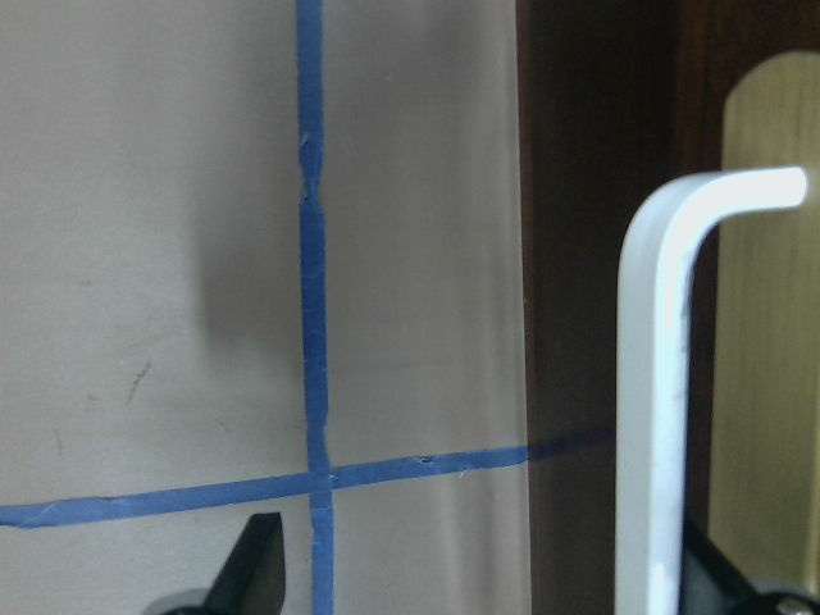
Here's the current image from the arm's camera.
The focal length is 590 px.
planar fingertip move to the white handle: right: 5 cm and up: 8 cm
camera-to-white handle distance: 13 cm
